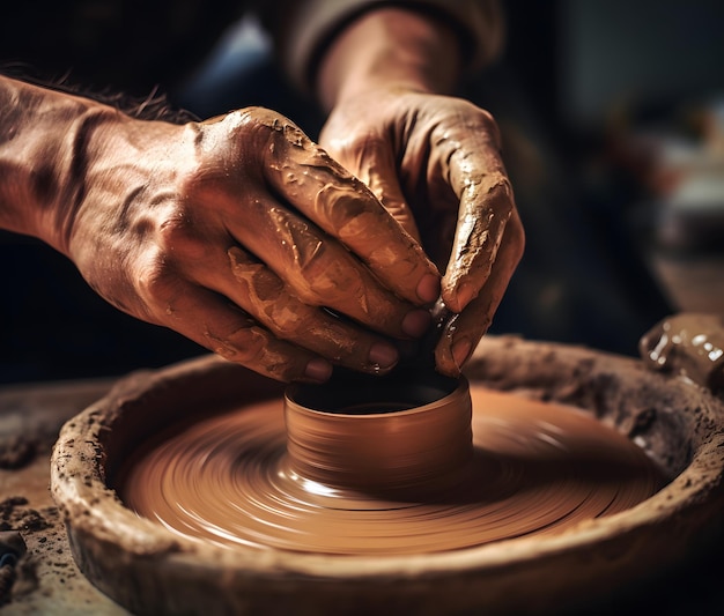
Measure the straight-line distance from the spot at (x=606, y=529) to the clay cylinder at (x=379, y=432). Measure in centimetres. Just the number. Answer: 12.9
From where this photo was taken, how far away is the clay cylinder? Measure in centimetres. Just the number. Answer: 58.4
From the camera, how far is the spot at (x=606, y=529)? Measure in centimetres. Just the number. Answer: 49.3
